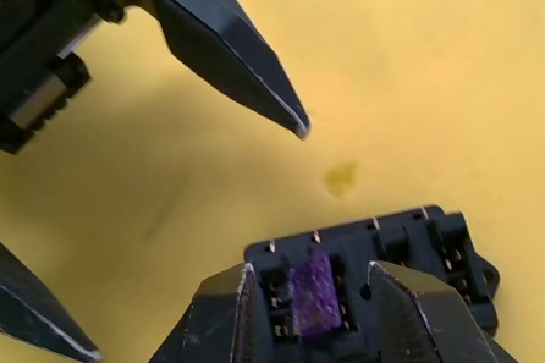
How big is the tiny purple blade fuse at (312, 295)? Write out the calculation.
Actual size ≈ 2.1 cm
Endpoints: (306, 262), (319, 334)
Size in the image = √((319 - 306)² + (334 - 262)²) = 73 px
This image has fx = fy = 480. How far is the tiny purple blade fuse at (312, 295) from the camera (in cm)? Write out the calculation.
Depth = focal length · actual size / size in the image = 480 · 2.1 / 73 = 13.8 cm
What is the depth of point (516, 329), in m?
0.149
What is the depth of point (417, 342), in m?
0.072
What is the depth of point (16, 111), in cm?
14.3
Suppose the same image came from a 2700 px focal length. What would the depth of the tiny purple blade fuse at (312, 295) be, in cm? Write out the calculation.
Depth = focal length · actual size / size in the image = 2700 · 2.1 / 73 = 77.7 cm
